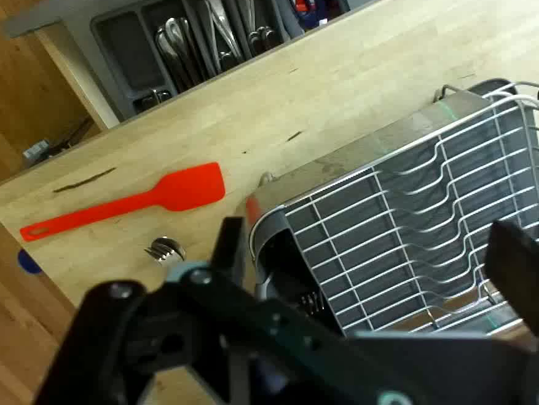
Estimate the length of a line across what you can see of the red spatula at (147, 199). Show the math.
Real size: about 26.3 cm
Endpoints: (19, 232), (223, 180)
Apparent size = sqrt((223 - 19)^2 + (232 - 180)^2) = 211 px
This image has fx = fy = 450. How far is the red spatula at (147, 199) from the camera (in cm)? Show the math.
Distance from the camera = focal length * real size / apparent size = 450 * 26.3 / 211 = 56.1 cm
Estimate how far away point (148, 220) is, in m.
0.59
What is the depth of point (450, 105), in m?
0.51
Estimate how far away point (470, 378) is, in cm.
8.5
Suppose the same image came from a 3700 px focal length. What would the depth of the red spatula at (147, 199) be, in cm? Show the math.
Distance from the camera = focal length * real size / apparent size = 3700 * 26.3 / 211 = 461.2 cm
